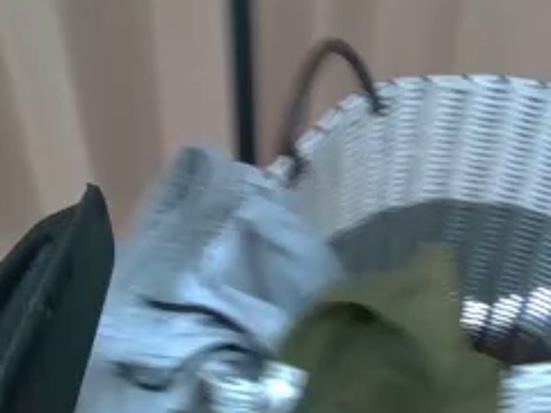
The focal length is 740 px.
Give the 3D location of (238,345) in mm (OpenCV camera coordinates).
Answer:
(-20, 82, 433)

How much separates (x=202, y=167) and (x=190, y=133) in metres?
0.512

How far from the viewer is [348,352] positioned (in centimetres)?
40.7

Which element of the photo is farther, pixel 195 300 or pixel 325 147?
pixel 325 147

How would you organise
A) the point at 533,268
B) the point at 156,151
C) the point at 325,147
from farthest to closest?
the point at 156,151 → the point at 533,268 → the point at 325,147

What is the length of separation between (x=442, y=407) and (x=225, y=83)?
63.2cm

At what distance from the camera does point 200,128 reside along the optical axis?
0.976 metres

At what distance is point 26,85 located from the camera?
0.938 meters

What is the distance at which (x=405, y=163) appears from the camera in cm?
74.0

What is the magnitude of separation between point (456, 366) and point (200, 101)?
63.2cm

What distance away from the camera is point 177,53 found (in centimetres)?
91.7

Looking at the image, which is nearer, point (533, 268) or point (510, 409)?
point (510, 409)

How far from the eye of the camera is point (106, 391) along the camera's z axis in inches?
18.41

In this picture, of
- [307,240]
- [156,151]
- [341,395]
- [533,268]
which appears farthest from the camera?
[156,151]

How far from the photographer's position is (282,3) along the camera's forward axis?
0.884 metres

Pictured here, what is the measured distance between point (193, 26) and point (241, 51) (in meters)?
0.320

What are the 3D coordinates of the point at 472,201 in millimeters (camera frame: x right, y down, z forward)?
(212, -4, 788)

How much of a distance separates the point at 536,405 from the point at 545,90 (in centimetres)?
41.6

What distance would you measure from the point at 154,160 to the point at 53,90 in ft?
0.493

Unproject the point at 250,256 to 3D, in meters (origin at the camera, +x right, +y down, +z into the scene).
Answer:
(-0.015, 0.033, 0.480)

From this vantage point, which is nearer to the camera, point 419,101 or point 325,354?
point 325,354

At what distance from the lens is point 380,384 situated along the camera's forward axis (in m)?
0.395

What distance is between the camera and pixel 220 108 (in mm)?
960
